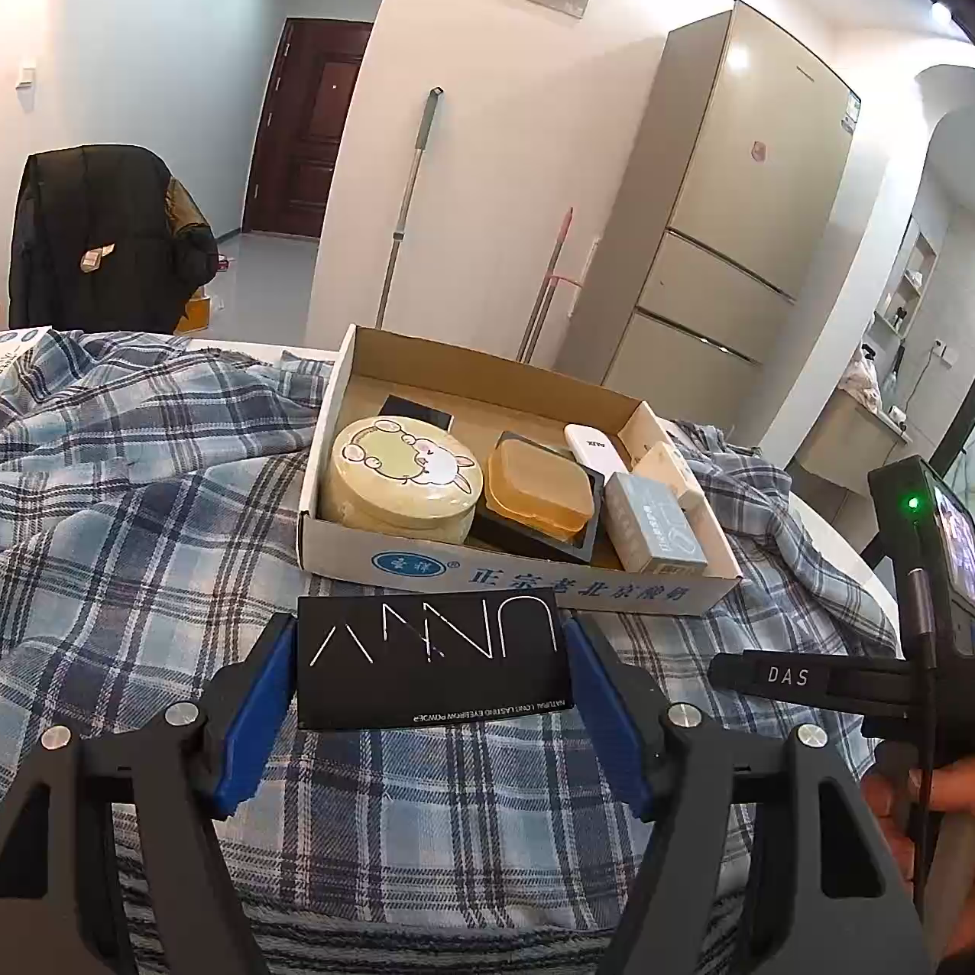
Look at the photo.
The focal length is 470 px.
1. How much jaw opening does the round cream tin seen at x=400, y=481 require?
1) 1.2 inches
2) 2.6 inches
2) 2.6 inches
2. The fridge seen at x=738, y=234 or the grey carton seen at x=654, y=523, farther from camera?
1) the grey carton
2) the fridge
2) the fridge
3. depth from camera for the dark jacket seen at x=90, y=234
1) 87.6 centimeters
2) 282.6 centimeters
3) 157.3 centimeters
1) 87.6 centimeters
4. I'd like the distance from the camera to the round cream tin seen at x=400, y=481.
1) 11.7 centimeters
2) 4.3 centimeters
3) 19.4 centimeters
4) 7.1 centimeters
3) 19.4 centimeters
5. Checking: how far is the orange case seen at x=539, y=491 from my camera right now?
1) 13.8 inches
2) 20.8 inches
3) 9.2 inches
3) 9.2 inches
